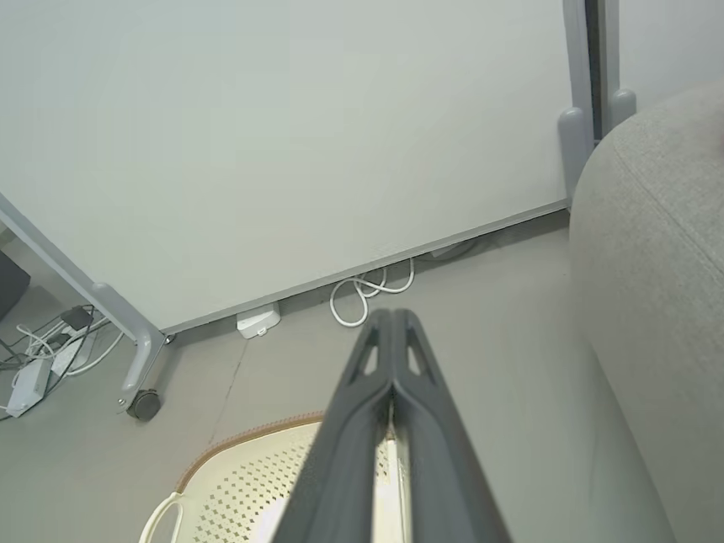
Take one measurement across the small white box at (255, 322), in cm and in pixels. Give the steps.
Physical span ≈ 9.7 cm
Opposite edges: (237, 328), (280, 315)
Apparent span = √((280 − 237)² + (328 − 315)²) = 45 px
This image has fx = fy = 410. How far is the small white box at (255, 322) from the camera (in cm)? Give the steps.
Depth = focal length × physical span ÷ apparent span = 410 × 9.7 ÷ 45 = 88.4 cm
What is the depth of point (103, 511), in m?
0.725
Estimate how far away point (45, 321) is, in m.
1.449
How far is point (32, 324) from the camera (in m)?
1.480
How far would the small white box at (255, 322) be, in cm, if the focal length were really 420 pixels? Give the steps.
Depth = focal length × physical span ÷ apparent span = 420 × 9.7 ÷ 45 = 90.5 cm
